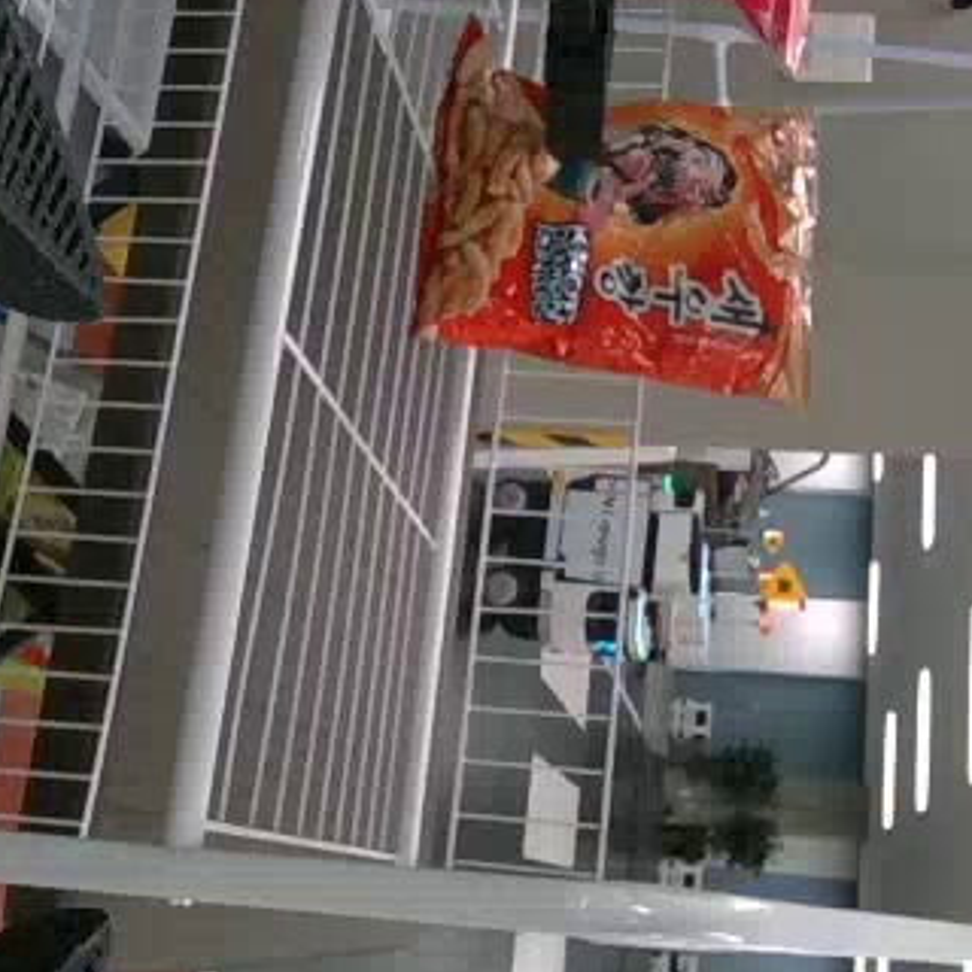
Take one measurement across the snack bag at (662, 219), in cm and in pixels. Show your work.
Actual size ≈ 19.1 cm
Endpoints: (439, 177), (806, 247)
Size in the image = √((806 − 439)² + (247 − 177)²) = 374 px
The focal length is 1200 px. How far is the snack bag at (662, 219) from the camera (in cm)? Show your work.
Distance = focal length × actual size ÷ size in the image = 1200 × 19.1 ÷ 374 = 61.3 cm
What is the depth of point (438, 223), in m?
0.580
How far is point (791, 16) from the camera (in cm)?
68.1
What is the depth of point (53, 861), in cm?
34.9
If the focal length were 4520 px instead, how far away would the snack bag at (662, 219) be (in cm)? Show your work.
Distance = focal length × actual size ÷ size in the image = 4520 × 19.1 ÷ 374 = 230.8 cm
